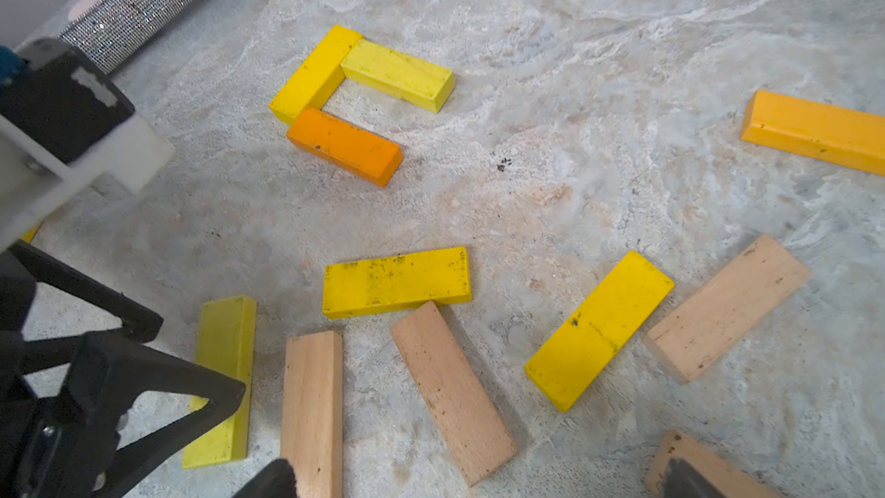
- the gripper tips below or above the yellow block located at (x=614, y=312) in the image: below
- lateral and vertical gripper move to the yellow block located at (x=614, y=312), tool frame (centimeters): right by 8, down by 4
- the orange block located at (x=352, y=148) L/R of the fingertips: left
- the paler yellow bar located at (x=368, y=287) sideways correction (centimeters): left by 7
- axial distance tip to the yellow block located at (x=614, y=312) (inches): 5
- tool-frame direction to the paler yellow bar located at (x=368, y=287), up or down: down
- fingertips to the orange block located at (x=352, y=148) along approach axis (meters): 0.23
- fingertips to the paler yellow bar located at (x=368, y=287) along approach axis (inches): 6
